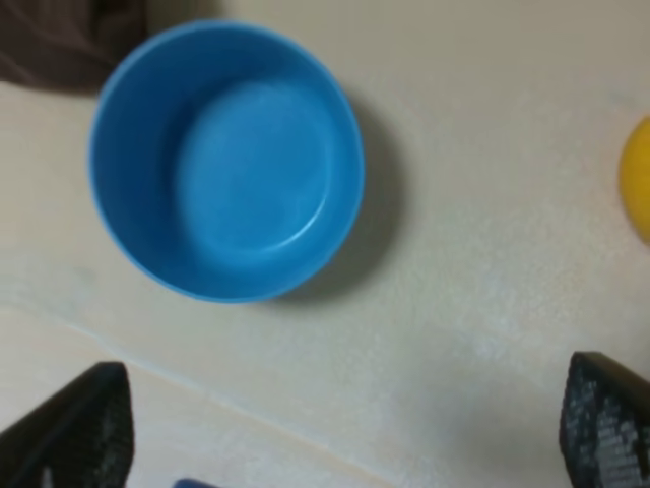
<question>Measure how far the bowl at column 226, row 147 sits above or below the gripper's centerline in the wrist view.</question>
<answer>Up: 0.1 cm</answer>
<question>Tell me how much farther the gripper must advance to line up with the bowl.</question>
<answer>19.9 cm</answer>
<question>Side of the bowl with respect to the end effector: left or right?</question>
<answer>Left</answer>
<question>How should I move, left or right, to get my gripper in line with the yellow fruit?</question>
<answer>Right</answer>
